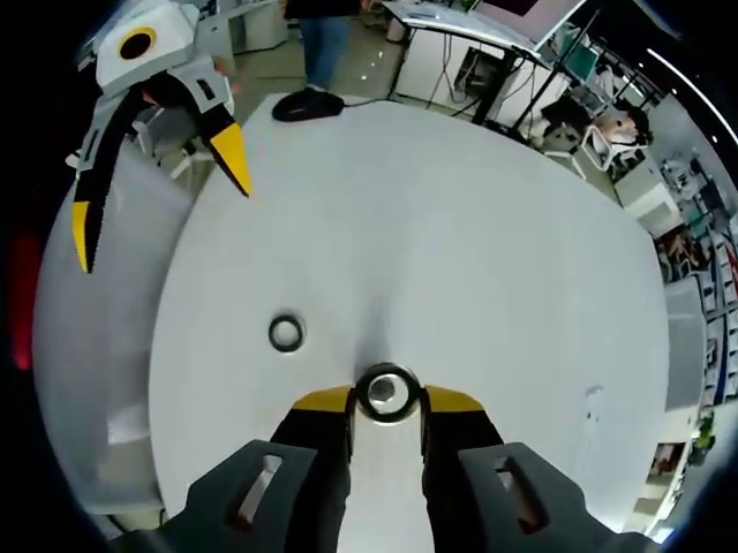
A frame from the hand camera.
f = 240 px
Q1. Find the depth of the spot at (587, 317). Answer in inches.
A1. 10.6 in.

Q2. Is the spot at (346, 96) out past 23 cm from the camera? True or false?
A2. True.

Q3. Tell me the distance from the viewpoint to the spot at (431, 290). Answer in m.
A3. 0.245 m.

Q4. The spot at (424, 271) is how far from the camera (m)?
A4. 0.250 m.

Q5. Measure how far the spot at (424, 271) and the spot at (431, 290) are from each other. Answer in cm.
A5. 2.2 cm.

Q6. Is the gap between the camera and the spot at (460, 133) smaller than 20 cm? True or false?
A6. False.

